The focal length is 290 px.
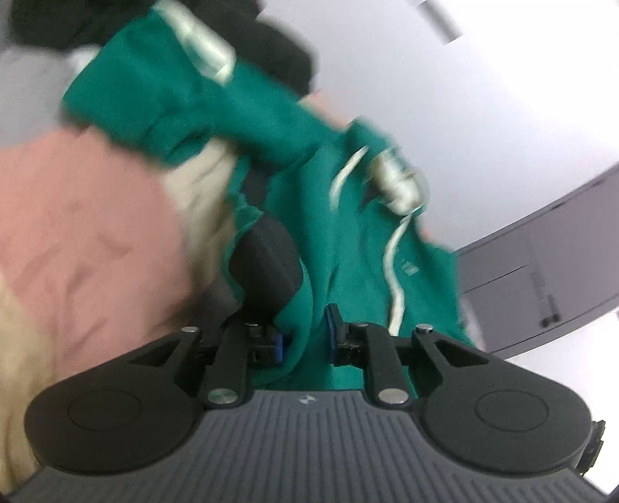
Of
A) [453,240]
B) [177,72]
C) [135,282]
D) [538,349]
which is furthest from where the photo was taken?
[453,240]

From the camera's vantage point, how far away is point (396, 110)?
1.487m

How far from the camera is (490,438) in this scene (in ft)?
0.133

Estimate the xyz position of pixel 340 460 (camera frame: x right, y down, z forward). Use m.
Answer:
(0.005, 0.039, 0.042)

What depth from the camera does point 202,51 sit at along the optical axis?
0.297m

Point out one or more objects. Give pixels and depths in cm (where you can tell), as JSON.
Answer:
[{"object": "pink cloth", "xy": [89, 232], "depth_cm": 17.5}, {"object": "black side panel", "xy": [267, 259]}, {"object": "green hoodie", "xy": [348, 255]}, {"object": "sleeve", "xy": [174, 97], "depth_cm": 22.6}]

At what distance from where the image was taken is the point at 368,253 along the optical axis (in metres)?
0.529

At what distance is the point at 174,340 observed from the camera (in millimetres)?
86

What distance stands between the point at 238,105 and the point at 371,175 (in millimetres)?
376

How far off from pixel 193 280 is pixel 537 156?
1879 mm

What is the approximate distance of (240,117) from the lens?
0.319 meters

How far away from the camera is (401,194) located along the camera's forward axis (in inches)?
25.49

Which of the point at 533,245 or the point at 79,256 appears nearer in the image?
the point at 79,256

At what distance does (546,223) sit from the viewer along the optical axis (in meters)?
1.305

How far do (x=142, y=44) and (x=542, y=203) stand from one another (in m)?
2.054

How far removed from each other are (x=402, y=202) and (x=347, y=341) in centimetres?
59.1

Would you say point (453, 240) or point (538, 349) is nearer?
point (538, 349)

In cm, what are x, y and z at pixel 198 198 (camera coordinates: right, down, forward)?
(-11.9, -4.8, 27.9)
